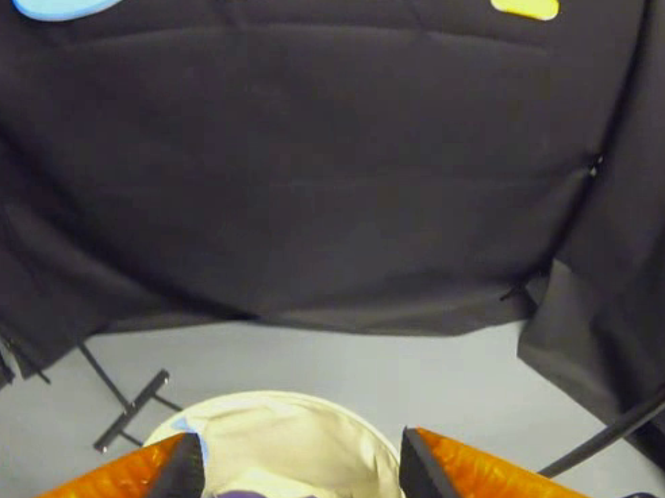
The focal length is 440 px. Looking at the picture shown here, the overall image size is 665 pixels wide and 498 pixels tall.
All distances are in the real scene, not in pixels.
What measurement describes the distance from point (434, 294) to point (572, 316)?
473 mm

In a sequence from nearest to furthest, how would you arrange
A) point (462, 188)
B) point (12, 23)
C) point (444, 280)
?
point (12, 23) < point (462, 188) < point (444, 280)

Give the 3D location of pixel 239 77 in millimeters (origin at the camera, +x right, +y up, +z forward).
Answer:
(-159, 348, 702)

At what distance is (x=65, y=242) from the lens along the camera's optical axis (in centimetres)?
90.5

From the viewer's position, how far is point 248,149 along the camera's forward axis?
810mm

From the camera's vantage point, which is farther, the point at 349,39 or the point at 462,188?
the point at 462,188

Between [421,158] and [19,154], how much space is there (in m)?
0.86

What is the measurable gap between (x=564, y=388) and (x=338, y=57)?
1229 millimetres

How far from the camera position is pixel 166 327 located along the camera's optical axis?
121.9 centimetres

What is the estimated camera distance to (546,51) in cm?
75.5

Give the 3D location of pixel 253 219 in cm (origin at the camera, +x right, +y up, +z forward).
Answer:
(-17.2, 7.4, 93.2)

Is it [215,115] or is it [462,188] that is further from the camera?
[462,188]

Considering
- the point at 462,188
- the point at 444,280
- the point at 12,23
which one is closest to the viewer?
the point at 12,23

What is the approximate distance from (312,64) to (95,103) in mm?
413

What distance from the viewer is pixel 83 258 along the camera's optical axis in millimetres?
954

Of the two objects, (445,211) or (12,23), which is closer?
(12,23)

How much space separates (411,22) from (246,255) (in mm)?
680

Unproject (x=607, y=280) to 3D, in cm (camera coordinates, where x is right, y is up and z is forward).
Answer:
(80.6, -10.0, 107.8)

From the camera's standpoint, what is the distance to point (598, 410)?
1.09m

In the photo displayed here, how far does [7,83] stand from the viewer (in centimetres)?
59.6

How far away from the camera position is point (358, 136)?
833 mm

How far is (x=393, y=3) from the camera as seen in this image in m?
0.65

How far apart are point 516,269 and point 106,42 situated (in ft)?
4.13
